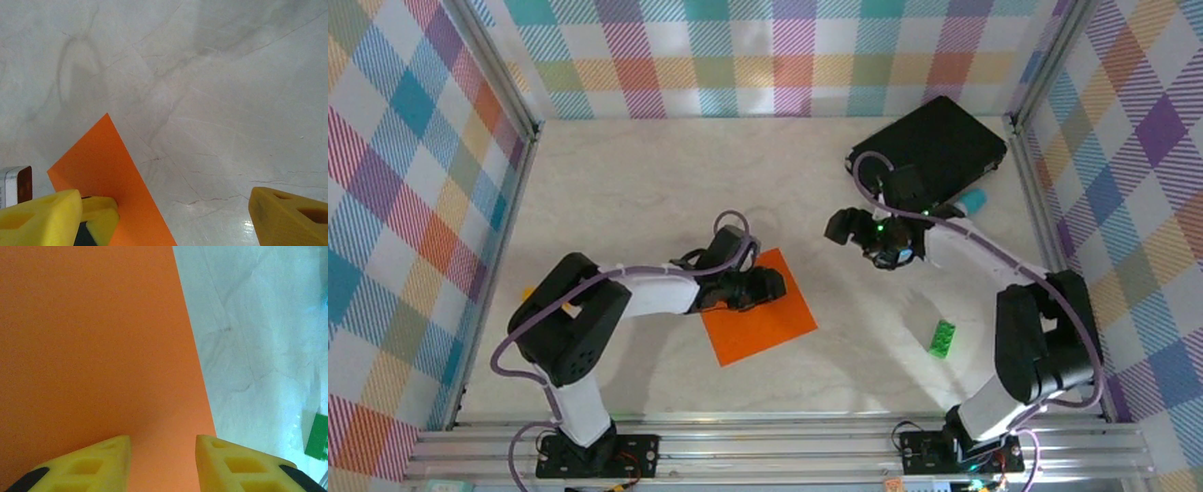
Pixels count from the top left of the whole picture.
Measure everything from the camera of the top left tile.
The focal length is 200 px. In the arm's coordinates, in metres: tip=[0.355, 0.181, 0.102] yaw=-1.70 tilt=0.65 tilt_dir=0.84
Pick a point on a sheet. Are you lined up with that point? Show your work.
Sheet: pixel (102, 164)
Spot straight below the gripper: (221, 154)
Error right in the image ≈ -0.151 m
Error up in the image ≈ -0.033 m
Image right, in the arm's axes = (cos(yaw), sin(yaw)) = (cos(-1.70), sin(-1.70)) = (-0.129, -0.992)
Image up, in the arm's axes = (-sin(yaw), cos(yaw)) = (0.992, -0.129)
Move = error right × image right + error up × image up = -0.151 × (-0.129, -0.992) + (-0.033) × (0.992, -0.129) = (-0.013, 0.154) m
New position = tip + move = (0.355, 0.181) + (-0.013, 0.154) = (0.342, 0.335) m
Length of the move = √((-0.013)² + 0.154²) = 0.155 m
Lined up (within 0.02 m)? 0.155 ≥ 0.02, so no
